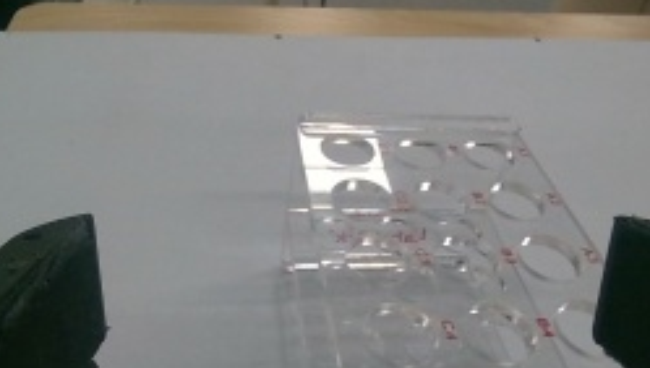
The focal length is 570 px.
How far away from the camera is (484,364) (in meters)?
0.126

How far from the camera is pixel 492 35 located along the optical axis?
500 millimetres

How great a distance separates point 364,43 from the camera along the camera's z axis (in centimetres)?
41.3

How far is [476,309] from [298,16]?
393mm

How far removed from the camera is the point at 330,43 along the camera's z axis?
0.407 metres

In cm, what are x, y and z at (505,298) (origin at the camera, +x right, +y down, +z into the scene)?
(4.5, 2.9, 14.2)

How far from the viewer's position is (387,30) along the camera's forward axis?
1.597 feet

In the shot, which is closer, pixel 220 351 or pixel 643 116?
pixel 220 351

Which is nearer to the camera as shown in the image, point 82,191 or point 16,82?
point 82,191

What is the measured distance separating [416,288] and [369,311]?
0.050 feet

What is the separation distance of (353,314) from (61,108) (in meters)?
0.242

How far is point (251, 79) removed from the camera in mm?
353

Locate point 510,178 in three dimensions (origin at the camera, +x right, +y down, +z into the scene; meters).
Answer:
(0.057, -0.001, 0.181)

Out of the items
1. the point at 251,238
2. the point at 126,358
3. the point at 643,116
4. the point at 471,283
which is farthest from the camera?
the point at 643,116

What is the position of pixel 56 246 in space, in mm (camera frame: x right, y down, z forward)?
(-39, 9, 79)

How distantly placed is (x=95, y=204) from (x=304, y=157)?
0.122 metres

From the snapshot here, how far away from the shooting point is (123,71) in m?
0.345

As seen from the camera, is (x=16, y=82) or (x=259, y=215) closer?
(x=259, y=215)

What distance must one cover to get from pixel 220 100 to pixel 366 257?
208mm

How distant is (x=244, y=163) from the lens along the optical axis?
287 mm

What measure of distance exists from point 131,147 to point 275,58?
13.1 centimetres

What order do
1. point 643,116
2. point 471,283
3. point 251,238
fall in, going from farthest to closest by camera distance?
point 643,116
point 251,238
point 471,283

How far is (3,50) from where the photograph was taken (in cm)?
34.7
